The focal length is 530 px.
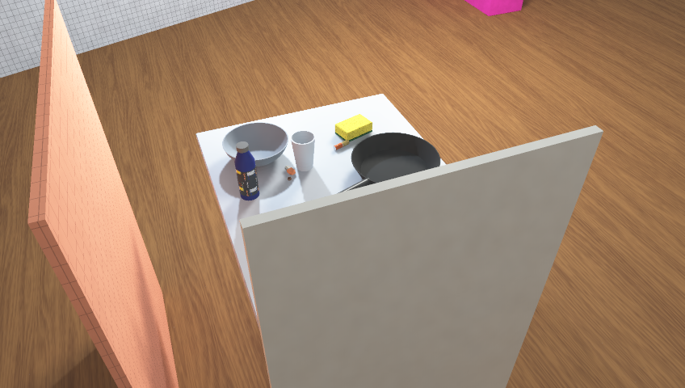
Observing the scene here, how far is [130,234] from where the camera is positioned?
1471 mm

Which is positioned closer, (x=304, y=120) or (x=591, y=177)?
(x=304, y=120)

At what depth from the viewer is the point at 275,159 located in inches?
56.87

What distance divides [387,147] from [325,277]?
0.706 meters

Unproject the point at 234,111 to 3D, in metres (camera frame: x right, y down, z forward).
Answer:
(-0.593, -0.451, 2.899)

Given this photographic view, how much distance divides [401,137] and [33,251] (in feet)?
5.207

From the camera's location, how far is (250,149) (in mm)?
1516

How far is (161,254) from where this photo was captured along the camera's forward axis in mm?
2104

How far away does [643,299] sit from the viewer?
1.922 m

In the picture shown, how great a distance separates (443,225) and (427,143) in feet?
1.939

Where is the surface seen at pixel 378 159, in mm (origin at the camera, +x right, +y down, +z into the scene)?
(101, -96, 1477)

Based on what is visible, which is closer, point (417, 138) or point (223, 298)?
point (417, 138)

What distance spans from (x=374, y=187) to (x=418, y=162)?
0.680 meters

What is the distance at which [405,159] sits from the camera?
1.477m

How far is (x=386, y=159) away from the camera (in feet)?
4.847

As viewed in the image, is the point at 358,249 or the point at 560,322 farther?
the point at 560,322

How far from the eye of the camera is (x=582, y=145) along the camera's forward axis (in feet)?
3.024
